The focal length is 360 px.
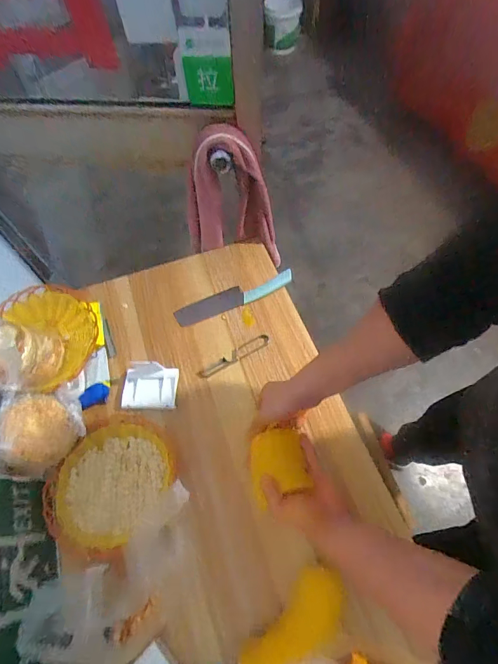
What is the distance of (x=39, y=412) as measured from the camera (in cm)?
55.7

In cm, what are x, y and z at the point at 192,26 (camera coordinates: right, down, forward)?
(-8.5, -46.0, 54.7)

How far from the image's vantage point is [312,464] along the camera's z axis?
57.3cm

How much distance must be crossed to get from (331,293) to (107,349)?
1.211m

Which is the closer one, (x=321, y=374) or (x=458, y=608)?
(x=458, y=608)

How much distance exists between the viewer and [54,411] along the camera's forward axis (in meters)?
0.564

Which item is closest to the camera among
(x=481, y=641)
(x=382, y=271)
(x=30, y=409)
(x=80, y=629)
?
(x=481, y=641)

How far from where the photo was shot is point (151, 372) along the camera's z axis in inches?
27.69

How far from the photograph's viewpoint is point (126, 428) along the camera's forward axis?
63.6cm

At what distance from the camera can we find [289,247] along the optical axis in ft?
6.055

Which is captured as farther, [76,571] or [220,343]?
[220,343]

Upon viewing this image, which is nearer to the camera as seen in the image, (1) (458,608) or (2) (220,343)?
(1) (458,608)

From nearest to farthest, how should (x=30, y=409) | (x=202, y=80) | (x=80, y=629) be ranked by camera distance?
(x=80, y=629) → (x=30, y=409) → (x=202, y=80)

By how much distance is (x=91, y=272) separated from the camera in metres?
1.418

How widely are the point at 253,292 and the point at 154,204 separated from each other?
62.9 centimetres

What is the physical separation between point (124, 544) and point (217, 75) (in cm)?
77.9

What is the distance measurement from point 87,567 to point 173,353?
1.207 feet

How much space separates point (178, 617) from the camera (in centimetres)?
51.5

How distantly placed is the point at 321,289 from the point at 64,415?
4.449 feet

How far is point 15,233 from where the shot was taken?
1.258 meters

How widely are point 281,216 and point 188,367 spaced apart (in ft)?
4.356

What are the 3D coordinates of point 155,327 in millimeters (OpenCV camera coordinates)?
(-195, -10, 761)

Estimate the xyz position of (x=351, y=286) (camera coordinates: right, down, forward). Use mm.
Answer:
(480, -213, 1698)
